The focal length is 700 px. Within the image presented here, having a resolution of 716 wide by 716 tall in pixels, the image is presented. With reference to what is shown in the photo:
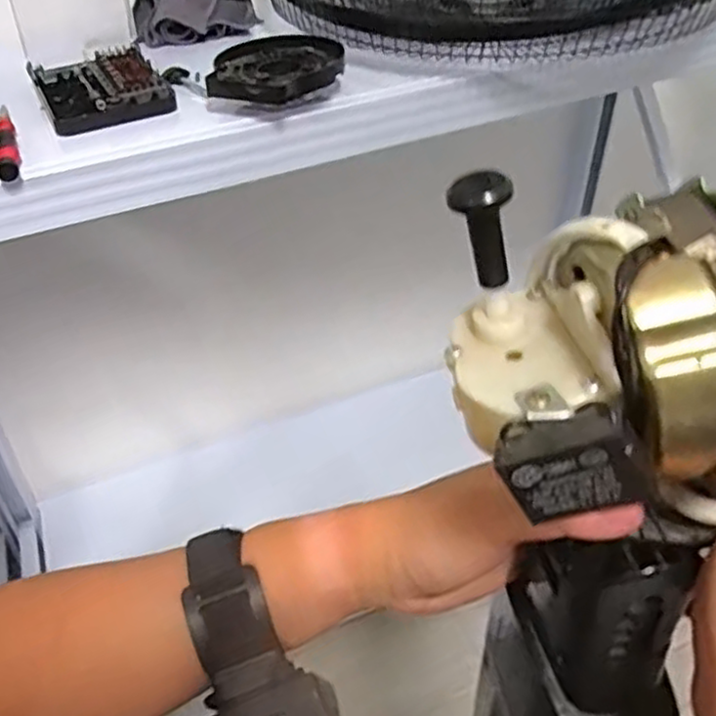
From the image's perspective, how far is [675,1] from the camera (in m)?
0.61

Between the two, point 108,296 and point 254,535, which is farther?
point 108,296

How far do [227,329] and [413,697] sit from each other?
68.9cm

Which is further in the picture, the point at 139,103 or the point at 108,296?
the point at 108,296

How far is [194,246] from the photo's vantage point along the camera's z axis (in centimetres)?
114.9

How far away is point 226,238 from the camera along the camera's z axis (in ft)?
3.85

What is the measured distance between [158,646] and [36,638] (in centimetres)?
5.3

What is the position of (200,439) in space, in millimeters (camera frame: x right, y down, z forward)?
(-331, 165, 1428)

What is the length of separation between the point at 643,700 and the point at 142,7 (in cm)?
81.4

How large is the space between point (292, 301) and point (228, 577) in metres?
1.05

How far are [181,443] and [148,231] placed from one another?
50.9cm

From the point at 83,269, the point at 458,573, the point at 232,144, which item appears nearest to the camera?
the point at 458,573

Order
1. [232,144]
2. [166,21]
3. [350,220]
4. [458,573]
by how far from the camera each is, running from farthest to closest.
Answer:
1. [350,220]
2. [166,21]
3. [232,144]
4. [458,573]

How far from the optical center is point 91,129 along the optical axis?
22.25 inches

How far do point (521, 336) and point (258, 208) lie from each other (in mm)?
970

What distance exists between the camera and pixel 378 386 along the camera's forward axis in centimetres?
151.3

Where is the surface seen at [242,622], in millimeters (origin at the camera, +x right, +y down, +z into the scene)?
(-53, 116, 313)

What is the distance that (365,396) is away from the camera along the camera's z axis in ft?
4.96

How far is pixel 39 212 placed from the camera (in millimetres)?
535

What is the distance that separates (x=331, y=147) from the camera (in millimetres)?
630

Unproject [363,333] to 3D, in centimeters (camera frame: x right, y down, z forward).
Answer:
(0.4, -5.4, 144.1)

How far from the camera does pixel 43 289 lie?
106.4 centimetres

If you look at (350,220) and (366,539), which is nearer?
(366,539)
